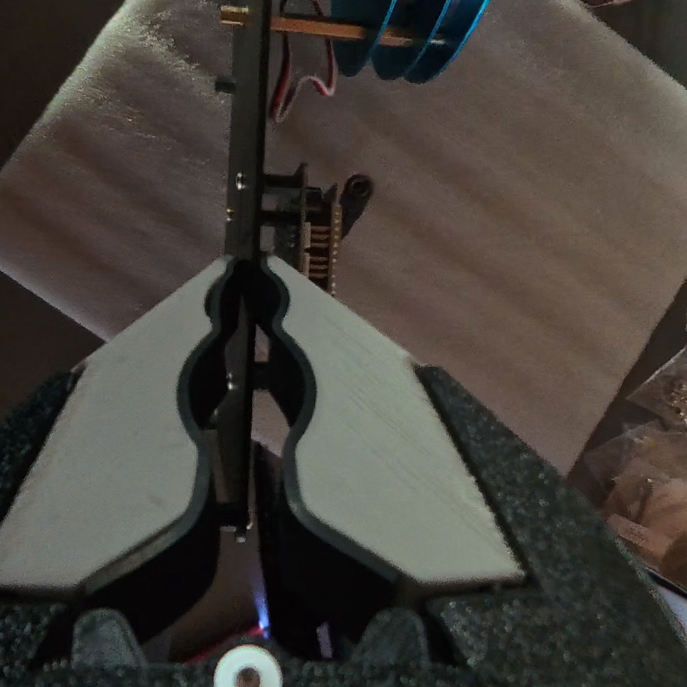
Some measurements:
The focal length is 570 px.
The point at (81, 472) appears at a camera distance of 7.3 cm.
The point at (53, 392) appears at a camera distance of 8.4 cm.
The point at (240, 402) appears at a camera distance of 14.2 cm.
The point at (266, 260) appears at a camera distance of 12.6 cm.
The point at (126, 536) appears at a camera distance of 6.6 cm.
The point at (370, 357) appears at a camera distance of 10.0 cm.
